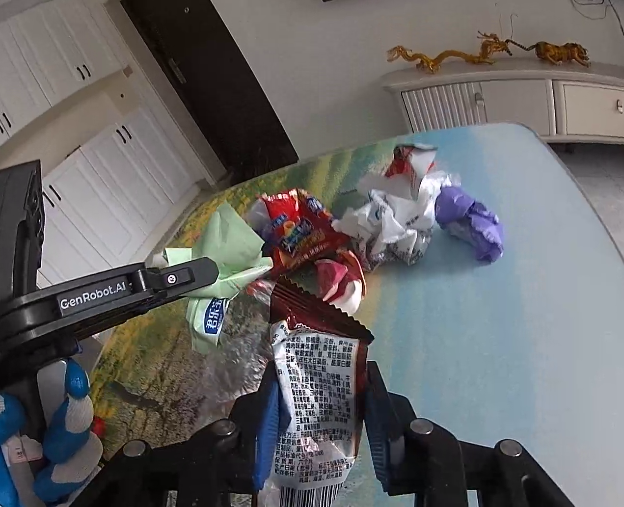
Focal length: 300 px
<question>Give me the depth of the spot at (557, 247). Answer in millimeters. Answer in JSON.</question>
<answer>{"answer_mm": 154}</answer>
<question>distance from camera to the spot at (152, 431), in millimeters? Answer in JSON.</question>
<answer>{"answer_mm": 184}</answer>
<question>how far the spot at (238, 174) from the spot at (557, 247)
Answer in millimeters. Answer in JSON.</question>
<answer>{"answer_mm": 2010}</answer>
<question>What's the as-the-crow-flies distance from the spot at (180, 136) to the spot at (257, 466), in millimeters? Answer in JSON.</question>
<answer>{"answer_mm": 2480}</answer>
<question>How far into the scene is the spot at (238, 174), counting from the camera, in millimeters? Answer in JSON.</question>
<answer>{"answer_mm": 1976}</answer>
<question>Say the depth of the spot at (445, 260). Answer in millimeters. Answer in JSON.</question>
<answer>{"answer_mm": 191}</answer>
